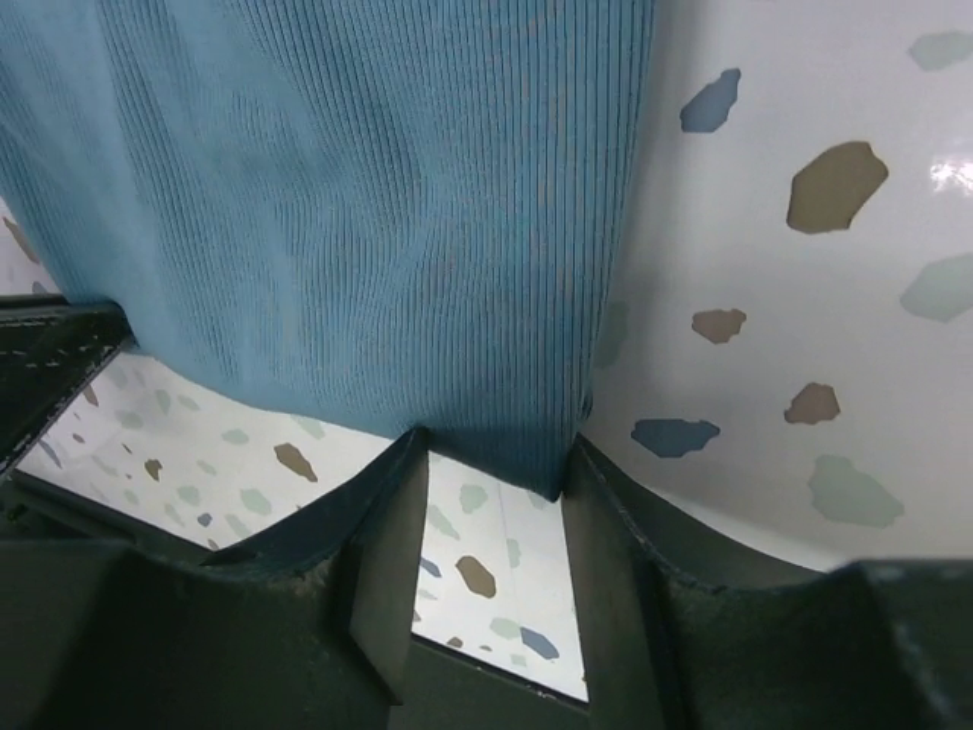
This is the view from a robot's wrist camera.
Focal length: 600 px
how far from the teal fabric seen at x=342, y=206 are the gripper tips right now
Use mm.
67 mm.

